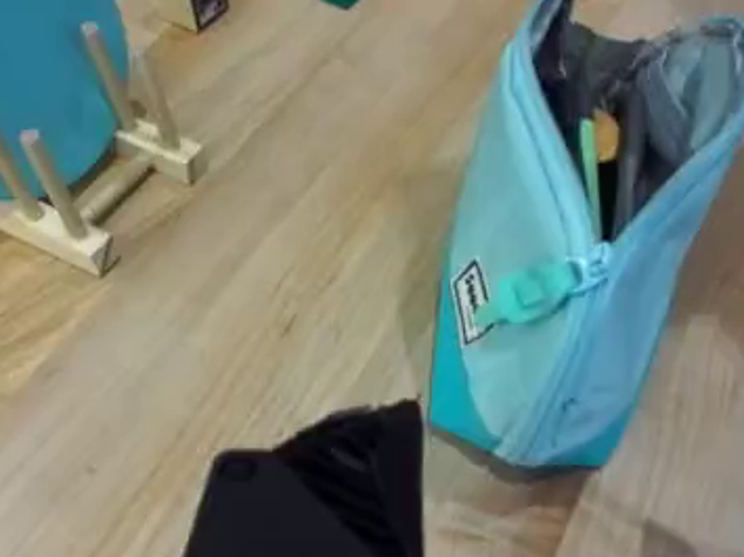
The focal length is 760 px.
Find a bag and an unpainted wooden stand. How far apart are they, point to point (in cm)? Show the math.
Bag: at (564, 260), depth ~ 24.7 cm
Unpainted wooden stand: at (57, 227), depth ~ 34.4 cm
Gap across the image ~ 21.3 cm
Depth gap = 34.4 - 24.7 = 9.7 cm
Distance = sqrt(gap across the image**2 + depth gap**2) = sqrt(21.3**2 + 9.7**2) = 23.4 cm
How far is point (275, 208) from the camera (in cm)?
37.8
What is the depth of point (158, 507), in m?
0.295
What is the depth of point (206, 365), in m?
0.330
